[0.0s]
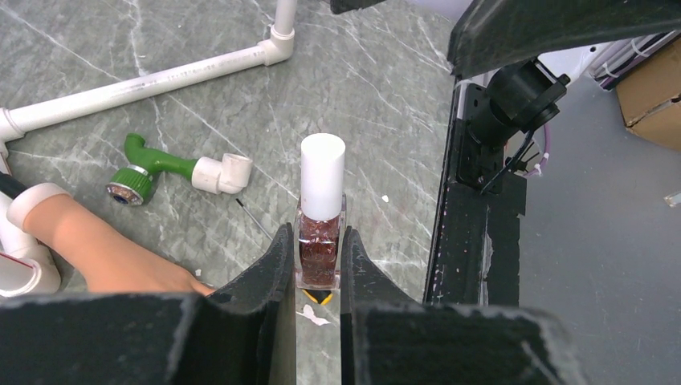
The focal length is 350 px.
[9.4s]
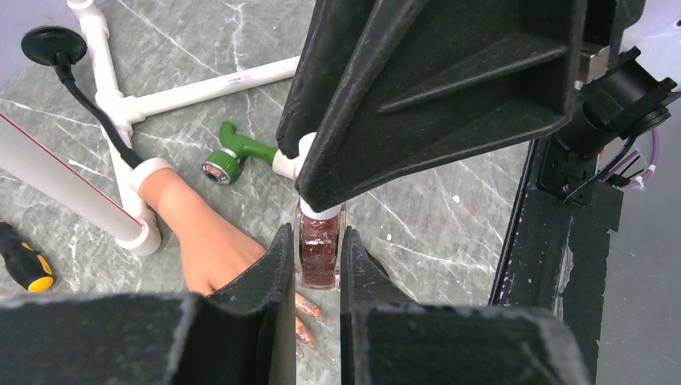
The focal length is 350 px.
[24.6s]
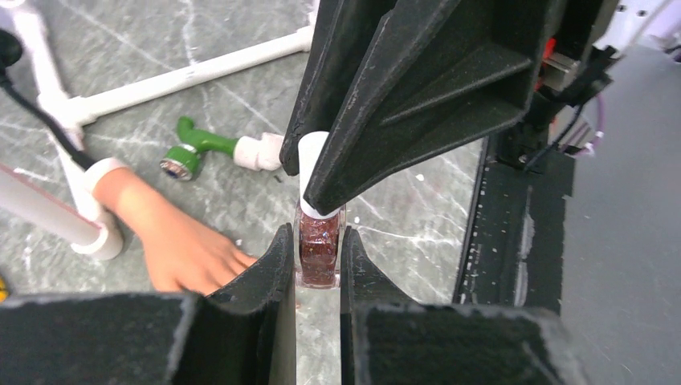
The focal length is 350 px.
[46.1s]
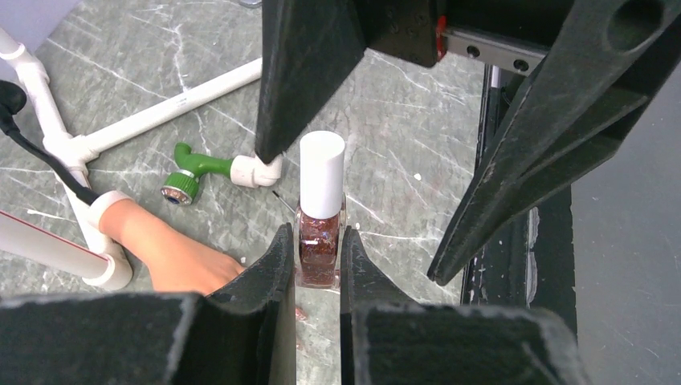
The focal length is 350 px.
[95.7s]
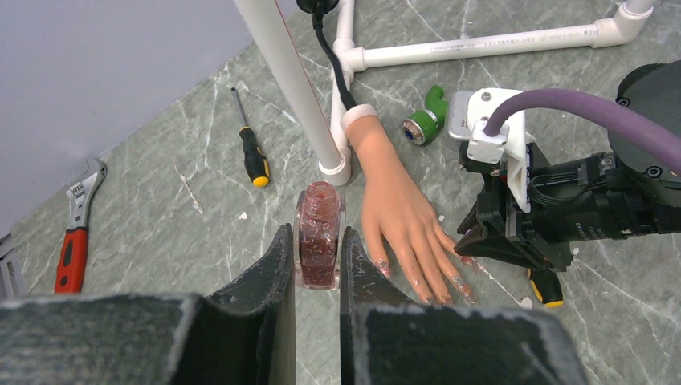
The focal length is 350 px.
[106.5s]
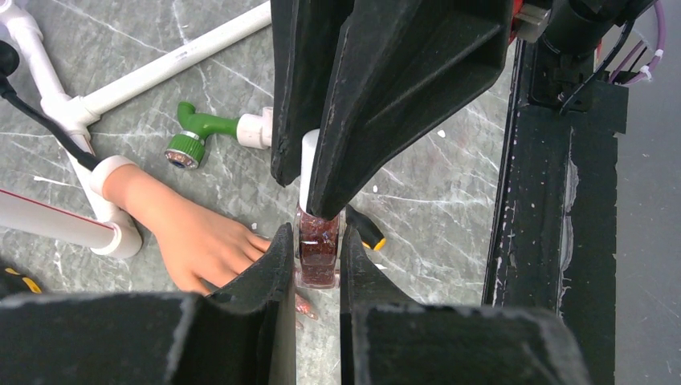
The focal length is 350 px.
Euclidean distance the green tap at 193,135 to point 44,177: 20.3 centimeters
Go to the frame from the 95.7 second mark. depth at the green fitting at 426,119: 42.9 centimeters
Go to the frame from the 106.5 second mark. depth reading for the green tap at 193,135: 39.6 centimeters
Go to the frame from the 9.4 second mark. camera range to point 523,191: 46.4 centimeters
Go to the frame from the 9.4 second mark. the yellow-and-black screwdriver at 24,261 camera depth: 35.7 centimeters
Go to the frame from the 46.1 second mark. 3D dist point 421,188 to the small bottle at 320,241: 34.3 centimeters
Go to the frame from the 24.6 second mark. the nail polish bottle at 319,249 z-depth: 13.2 centimeters
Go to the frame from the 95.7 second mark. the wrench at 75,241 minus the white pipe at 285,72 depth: 23.6 centimeters
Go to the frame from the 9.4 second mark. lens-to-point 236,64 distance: 52.4 centimeters
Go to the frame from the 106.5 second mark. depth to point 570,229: 36.9 centimeters
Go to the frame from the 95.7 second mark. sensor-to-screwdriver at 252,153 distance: 48.2 centimeters
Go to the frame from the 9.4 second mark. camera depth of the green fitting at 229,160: 41.7 centimeters
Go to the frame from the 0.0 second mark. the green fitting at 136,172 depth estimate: 36.8 centimeters
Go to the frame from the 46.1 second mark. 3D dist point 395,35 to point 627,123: 9.4 centimeters
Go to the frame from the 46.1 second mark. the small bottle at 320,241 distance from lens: 13.0 centimeters
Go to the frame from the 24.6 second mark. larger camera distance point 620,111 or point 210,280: Point 620,111
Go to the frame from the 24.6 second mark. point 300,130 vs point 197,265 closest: Point 300,130
